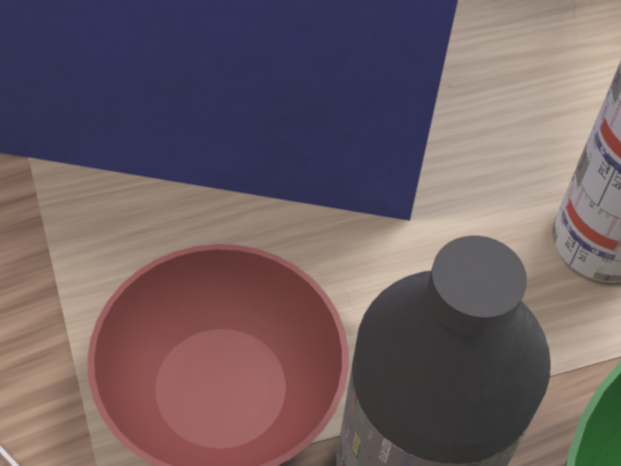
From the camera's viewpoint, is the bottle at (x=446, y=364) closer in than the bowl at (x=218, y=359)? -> yes
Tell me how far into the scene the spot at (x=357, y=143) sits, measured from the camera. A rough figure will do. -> roughly 0.52 m
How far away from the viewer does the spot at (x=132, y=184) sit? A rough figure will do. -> roughly 0.58 m
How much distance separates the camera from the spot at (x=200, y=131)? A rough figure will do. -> roughly 0.54 m
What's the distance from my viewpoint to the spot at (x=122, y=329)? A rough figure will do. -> roughly 0.50 m
